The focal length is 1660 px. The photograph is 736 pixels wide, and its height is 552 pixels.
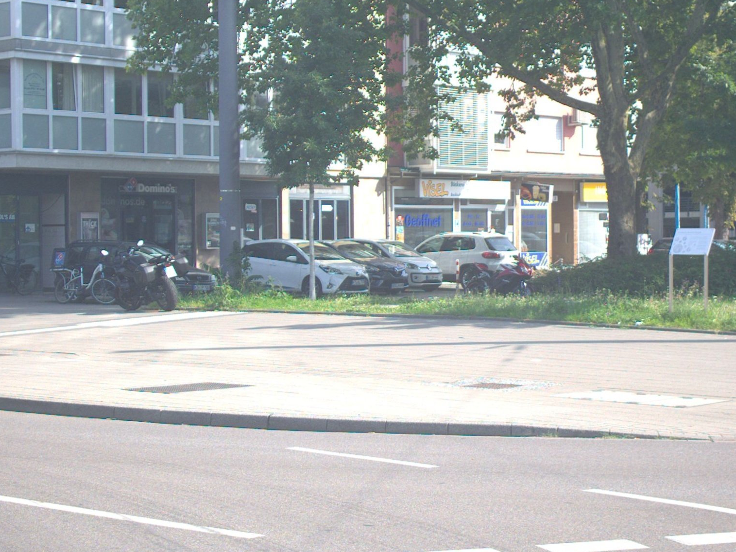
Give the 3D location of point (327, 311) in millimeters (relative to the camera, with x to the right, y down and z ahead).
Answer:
(-574, 510, 23831)

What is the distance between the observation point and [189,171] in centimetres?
4614

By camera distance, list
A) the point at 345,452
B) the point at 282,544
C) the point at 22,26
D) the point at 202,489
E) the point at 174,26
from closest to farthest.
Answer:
the point at 282,544 < the point at 202,489 < the point at 345,452 < the point at 174,26 < the point at 22,26

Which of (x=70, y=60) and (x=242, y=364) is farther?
(x=70, y=60)

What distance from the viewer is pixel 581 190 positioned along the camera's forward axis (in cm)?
6144

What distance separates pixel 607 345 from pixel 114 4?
86.4 ft

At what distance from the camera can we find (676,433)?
11517 mm

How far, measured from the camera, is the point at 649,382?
50.1ft

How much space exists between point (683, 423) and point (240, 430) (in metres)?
3.29

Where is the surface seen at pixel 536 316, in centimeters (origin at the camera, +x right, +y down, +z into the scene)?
(230, 54, 2270)

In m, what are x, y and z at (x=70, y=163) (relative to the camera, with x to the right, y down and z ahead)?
(-7.71, -2.91, 43.09)

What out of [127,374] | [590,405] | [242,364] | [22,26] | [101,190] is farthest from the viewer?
[101,190]

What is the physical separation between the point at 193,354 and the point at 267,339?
264 cm

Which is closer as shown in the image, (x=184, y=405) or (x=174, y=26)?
(x=184, y=405)

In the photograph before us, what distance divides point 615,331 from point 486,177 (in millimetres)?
35569

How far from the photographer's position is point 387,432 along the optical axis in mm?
11400

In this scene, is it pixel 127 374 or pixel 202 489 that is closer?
pixel 202 489

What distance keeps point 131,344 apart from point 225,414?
6.98 m

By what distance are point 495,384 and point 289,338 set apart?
5850 mm

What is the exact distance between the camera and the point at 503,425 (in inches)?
470

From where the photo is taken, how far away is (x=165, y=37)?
115 feet

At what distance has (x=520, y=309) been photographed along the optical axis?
23631mm

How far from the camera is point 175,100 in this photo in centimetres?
4383
